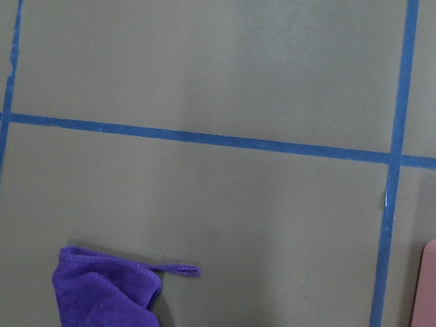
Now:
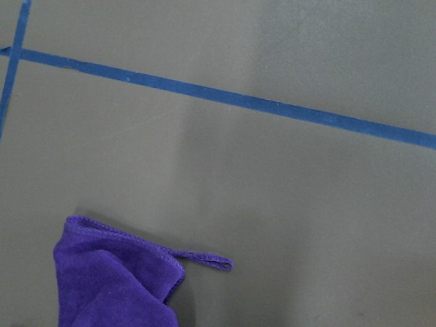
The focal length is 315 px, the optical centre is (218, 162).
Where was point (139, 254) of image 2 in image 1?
[123, 271]
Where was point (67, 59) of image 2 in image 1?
[49, 118]
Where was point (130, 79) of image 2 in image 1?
[102, 129]
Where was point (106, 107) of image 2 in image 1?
[85, 154]
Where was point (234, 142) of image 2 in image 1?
[190, 171]
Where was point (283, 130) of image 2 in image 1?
[227, 157]
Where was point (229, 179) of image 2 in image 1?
[190, 201]
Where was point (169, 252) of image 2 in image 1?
[148, 267]
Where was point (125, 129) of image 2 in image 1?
[101, 170]
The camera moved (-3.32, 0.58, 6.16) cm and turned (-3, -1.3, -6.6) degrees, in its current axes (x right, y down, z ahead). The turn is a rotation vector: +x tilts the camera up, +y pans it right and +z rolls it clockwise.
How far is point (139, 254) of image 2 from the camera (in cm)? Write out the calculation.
Match in image 1: (123, 271)
Lens distortion: small
Corrected for the turn = (123, 271) rotated by (3, 1.3, 6.6) degrees = (121, 241)
Parallax in x = 121 - 139 = -18 px
Pixels from centre = 121 - 218 = -97 px
Depth = (focal length × move right - pixels from centre × move ahead) / parallax = (315 × (-3.32) - (-97) × 6.16) / (-18) = (-1045.8 - (-597.52)) / (-18) = -448.28 / (-18) = 24.9 cm
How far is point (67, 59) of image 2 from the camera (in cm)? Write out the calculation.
Match in image 1: (49, 118)
Lens distortion: small
Corrected for the turn = (49, 118) rotated by (3, 1.3, 6.6) degrees = (63, 83)
Parallax in y = 83 - 59 = 24 px
Pixels from centre = 83 - 162 = -79 px
Depth = (focal length × move down - pixels from centre × move ahead) / parallax = (315 × 0.58 - (-79) × 6.16) / 24 = (182.7 - (-486.64)) / 24 = 669.34 / 24 = 27.9 cm
